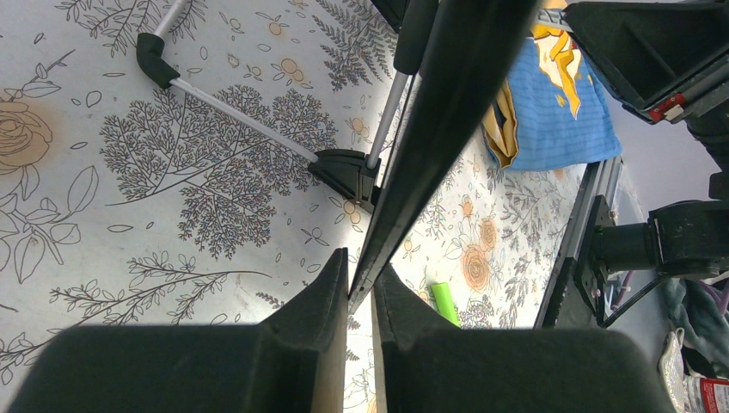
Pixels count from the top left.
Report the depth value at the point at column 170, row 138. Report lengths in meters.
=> 0.175 m
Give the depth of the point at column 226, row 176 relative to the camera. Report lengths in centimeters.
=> 19.0 cm
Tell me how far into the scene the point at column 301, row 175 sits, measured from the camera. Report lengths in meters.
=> 0.221 m
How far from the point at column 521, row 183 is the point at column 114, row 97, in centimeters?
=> 38.3 cm
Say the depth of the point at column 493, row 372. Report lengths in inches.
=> 1.2 in
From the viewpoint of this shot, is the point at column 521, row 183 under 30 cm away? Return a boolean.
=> false
